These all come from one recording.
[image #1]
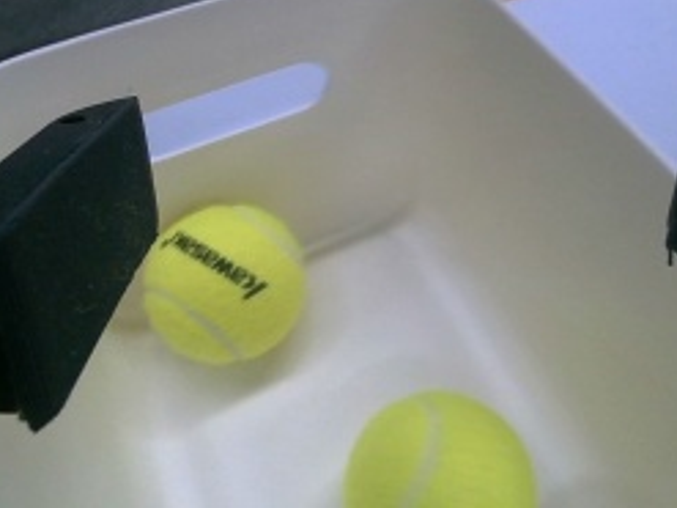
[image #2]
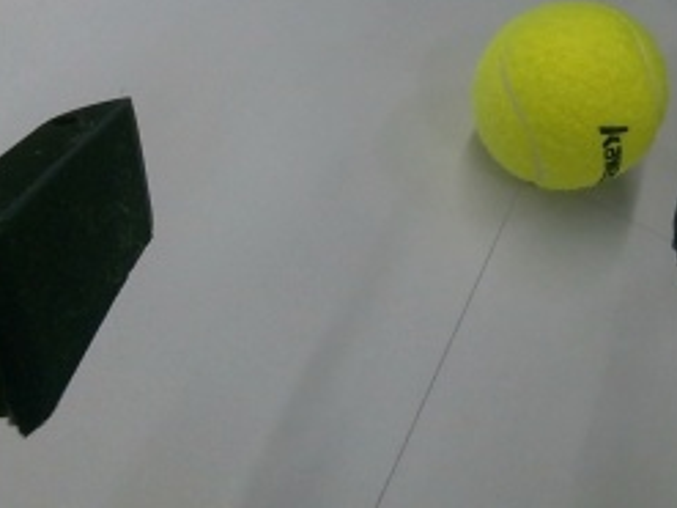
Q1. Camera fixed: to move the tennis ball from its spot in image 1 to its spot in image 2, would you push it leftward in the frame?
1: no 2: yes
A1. 1

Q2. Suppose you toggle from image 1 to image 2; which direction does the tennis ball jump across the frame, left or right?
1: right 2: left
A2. 1

